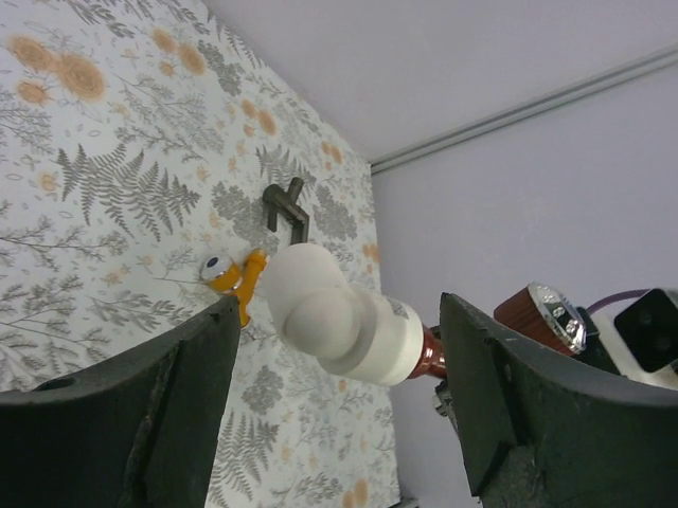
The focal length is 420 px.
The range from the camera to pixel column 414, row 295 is 35.0 in.
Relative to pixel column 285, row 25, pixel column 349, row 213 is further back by 7.2 in.
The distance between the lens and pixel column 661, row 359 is 9.7 in.
